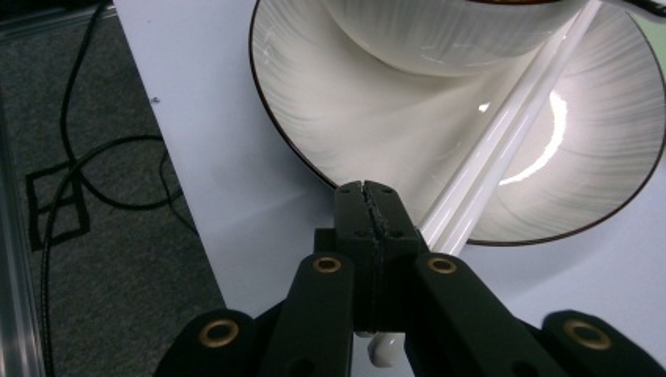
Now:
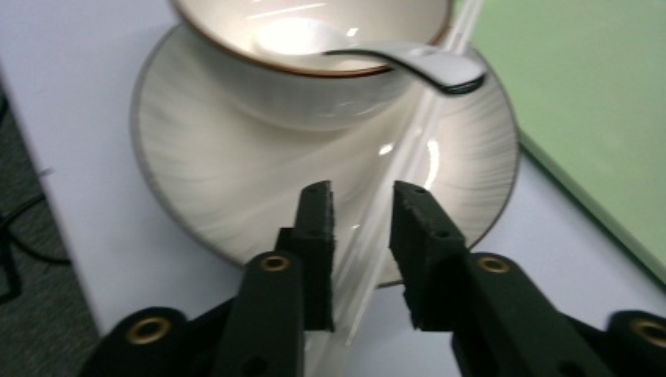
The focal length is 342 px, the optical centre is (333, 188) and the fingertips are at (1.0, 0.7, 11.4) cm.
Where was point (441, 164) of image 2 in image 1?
[567, 128]
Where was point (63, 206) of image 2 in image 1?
[169, 137]
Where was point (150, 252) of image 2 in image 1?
[251, 189]
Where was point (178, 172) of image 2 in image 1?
[288, 107]
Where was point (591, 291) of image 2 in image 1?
out of view
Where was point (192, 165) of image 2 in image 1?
[301, 103]
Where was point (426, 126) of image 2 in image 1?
[540, 87]
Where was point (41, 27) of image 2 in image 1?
out of view
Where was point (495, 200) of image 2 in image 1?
[635, 169]
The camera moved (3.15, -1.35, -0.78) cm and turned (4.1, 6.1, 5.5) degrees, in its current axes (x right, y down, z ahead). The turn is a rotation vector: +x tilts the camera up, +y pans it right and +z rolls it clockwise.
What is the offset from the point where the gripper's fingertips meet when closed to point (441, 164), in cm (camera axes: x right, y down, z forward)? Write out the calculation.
Match in image 1: (567, 128)
Lens distortion: small
Without the rotation = (567, 128) rotated by (-4.1, -6.1, -5.5) degrees = (510, 137)
Disparity in x = 510 - 441 = 69 px
Pixels from centre = 510 - 333 = 177 px
Depth = (focal length * move right - pixels from centre * move ahead) / disparity = (342 * 3.15 - 177 * (-0.78)) / 69 = (1077.3 - (-138.06)) / 69 = 1215.36 / 69 = 17.6 cm
Right of the camera = (x - centre x) * depth / focal length = (441 - 333) * 17.6 / 342 = 5.6 cm
Down from the camera = (y - centre y) * depth / focal length = (164 - 188) * 17.6 / 342 = -1.2 cm
From the fingertips = (right, down, depth) - fingertips = (5.6, -1.2, 17.6) - (1.0, 0.7, 11.4) = (4.6, -1.9, 6.2) cm
Between the fingers? no
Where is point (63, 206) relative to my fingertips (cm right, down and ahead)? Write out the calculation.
Match in image 1: (169, 137)
Lens distortion: small
Without the rotation = (169, 137) rotated by (-4.1, -6.1, -5.5) degrees = (120, 178)
Disparity in x = 120 - 63 = 57 px
Pixels from centre = 120 - 333 = -213 px
Depth = (focal length * move right - pixels from centre * move ahead) / disparity = (342 * 3.15 - (-213) * (-0.78)) / 57 = (1077.3 - 166.14) / 57 = 911.16 / 57 = 16.0 cm
Right of the camera: about -12.8 cm
Down from the camera: about 0.8 cm
From the fingertips = (right, down, depth) - fingertips = (-12.8, 0.8, 16.0) - (1.0, 0.7, 11.4) = (-13.8, 0.1, 4.6) cm
Between the fingers? no
